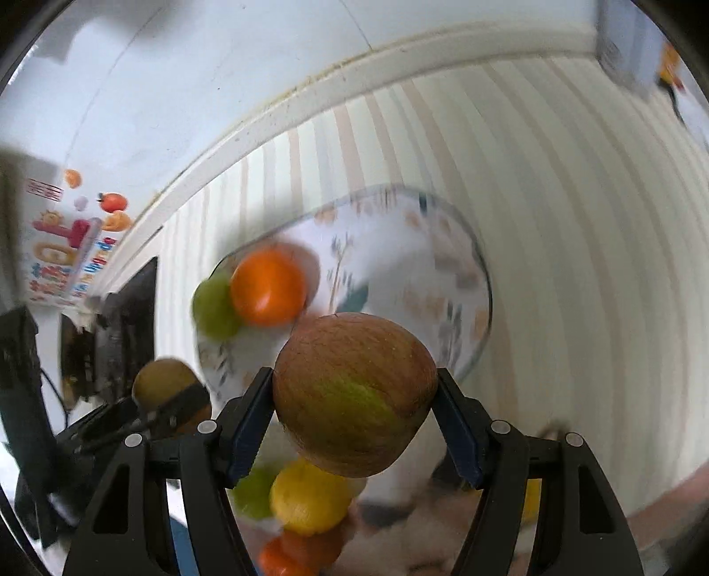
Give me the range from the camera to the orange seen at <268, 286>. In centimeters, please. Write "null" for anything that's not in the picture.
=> 17.7 centimeters from the camera.
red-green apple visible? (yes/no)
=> yes
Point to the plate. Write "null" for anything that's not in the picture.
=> <443, 266>
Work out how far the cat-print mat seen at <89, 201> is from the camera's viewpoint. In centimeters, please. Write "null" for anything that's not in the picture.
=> null
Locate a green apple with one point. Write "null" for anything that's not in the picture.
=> <215, 308>
